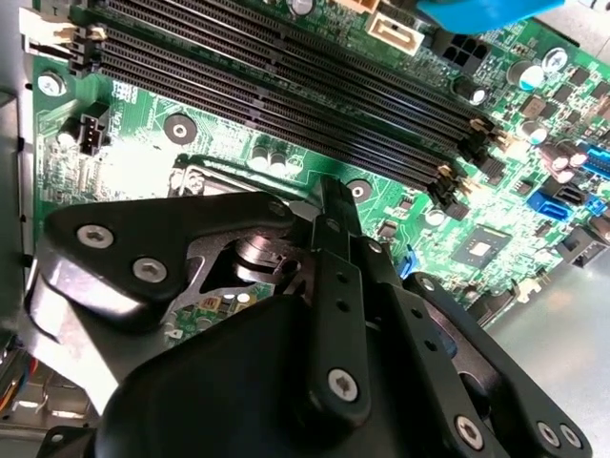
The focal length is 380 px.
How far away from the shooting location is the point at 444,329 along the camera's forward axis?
108 millimetres

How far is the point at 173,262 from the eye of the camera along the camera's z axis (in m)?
0.076

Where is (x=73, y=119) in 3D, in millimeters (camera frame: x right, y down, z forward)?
(-81, -38, 132)

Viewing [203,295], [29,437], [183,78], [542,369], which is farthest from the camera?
[542,369]

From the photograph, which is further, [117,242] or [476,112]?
[476,112]

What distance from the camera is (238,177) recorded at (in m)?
0.152

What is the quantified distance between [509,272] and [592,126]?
8.0cm

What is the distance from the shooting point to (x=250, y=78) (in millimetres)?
126

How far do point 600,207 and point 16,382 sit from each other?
0.283 metres

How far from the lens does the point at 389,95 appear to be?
12.9 cm

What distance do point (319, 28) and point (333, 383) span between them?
0.106m

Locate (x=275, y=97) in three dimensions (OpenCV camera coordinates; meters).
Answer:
(-0.010, -0.044, 0.127)

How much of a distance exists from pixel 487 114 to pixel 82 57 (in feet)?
0.452

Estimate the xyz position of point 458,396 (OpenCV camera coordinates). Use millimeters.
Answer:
(30, 33, 73)

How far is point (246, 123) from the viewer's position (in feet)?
0.434

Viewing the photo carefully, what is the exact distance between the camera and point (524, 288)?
7.85 inches

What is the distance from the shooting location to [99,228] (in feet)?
0.244

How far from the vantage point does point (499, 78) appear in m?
0.133

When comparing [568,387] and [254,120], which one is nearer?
[254,120]

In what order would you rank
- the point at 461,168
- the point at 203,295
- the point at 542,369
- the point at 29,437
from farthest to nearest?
the point at 542,369 → the point at 29,437 → the point at 461,168 → the point at 203,295

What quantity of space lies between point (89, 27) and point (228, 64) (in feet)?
0.134

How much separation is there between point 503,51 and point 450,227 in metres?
0.077

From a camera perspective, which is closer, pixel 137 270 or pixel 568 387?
pixel 137 270
